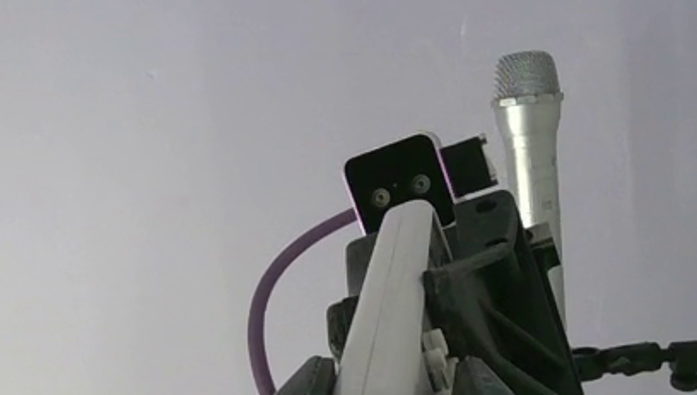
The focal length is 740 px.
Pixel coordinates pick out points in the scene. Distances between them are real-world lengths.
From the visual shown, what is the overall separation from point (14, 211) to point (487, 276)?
66.6cm

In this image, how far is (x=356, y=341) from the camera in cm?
13.8

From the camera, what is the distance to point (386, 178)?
0.313 meters

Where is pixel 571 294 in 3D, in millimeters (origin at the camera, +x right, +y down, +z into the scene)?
(233, 102, 751)

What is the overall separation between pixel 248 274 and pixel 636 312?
406 millimetres

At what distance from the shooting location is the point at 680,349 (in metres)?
0.514

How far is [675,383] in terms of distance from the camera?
1.694 ft

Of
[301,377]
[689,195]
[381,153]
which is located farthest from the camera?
[689,195]

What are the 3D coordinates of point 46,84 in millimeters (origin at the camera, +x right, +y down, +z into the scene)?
(-294, -108, 761)

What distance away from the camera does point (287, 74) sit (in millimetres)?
750

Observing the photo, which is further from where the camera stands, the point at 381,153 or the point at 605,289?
the point at 605,289

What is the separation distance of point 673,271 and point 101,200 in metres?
0.591

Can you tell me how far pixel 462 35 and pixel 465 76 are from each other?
0.039 meters

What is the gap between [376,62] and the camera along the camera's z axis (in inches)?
29.37

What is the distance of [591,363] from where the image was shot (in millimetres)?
517

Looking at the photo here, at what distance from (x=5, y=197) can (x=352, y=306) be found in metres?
0.689

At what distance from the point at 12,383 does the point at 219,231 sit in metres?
0.274

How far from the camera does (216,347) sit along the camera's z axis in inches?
30.31

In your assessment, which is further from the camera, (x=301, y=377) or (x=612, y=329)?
(x=612, y=329)

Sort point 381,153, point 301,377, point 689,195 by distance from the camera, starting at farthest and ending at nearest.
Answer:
point 689,195 → point 381,153 → point 301,377

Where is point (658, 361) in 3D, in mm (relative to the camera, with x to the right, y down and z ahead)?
(224, 118, 510)

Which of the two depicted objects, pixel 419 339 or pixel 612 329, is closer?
pixel 419 339

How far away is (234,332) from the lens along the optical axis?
2.519 ft
